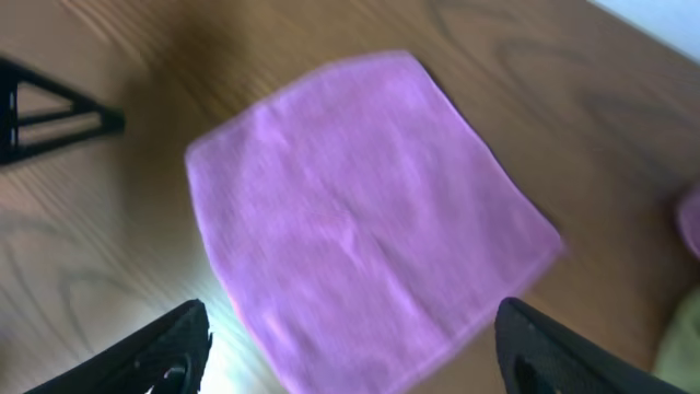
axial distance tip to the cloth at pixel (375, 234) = 9.2 inches
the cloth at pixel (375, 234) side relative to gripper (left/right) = Right
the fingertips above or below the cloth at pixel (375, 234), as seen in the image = Below
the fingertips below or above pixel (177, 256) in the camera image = Below
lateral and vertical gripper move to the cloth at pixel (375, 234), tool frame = 1.1 inches to the right, then 4.3 inches down
